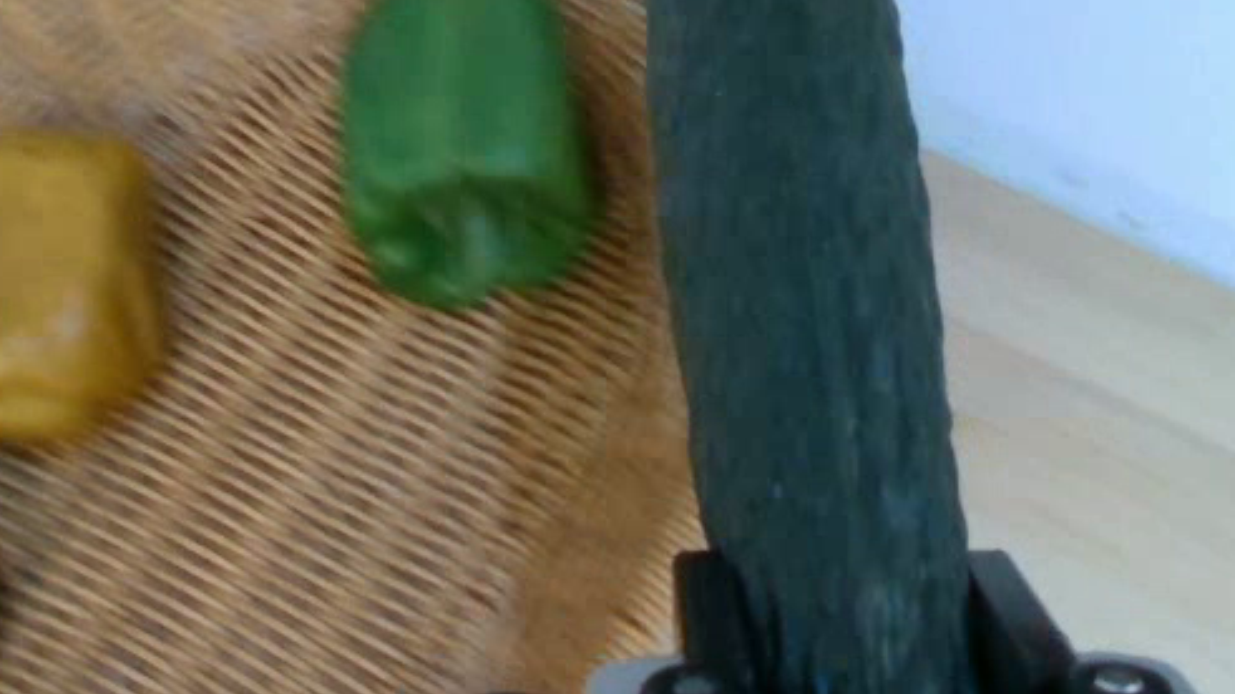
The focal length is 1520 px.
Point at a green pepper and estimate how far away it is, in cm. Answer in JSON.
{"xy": [469, 137], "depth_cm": 37.4}
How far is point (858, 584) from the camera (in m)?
0.154
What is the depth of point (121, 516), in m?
0.413
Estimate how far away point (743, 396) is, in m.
0.165
